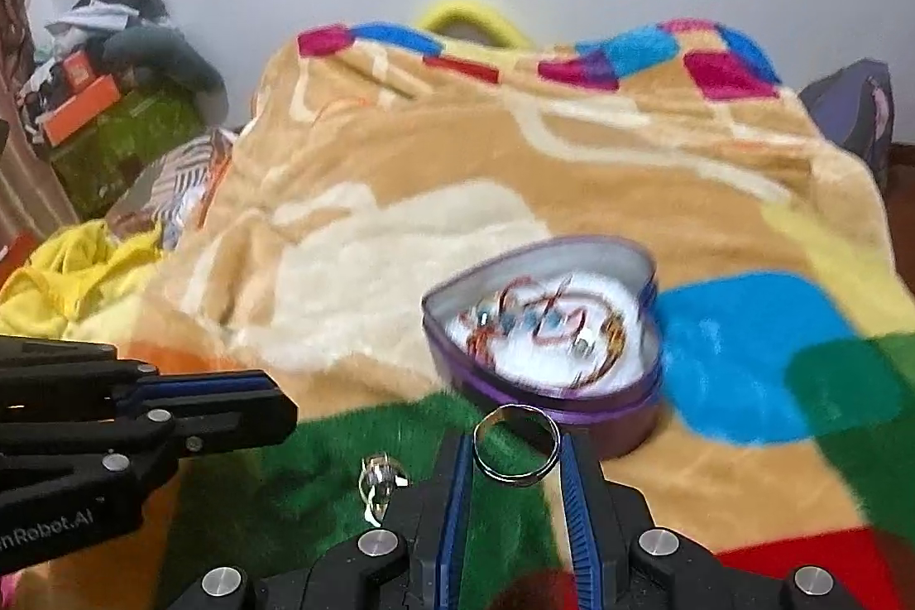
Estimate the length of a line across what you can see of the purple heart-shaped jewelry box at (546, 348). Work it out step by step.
Physical span ≈ 8.8 cm
Edge pixels: (433, 355), (659, 343)
Span in the image = √((659 − 433)² + (355 − 343)²) = 226 px
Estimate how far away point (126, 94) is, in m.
1.192
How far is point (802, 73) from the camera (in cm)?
118.6
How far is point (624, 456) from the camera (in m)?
0.177
